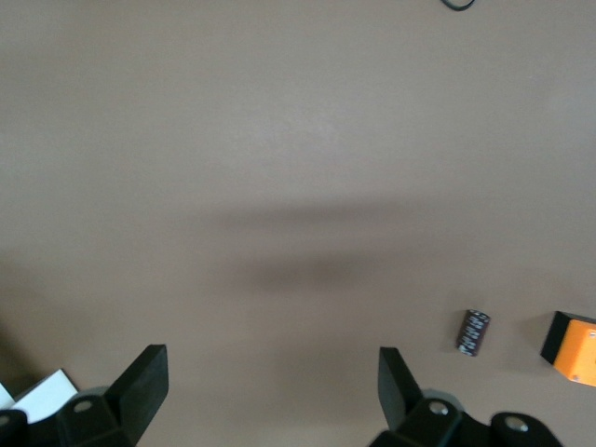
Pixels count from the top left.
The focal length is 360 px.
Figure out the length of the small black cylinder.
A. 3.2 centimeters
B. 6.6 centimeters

B. 6.6 centimeters

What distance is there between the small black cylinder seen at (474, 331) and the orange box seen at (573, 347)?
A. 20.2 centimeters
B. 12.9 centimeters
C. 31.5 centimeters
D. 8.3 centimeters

B. 12.9 centimeters

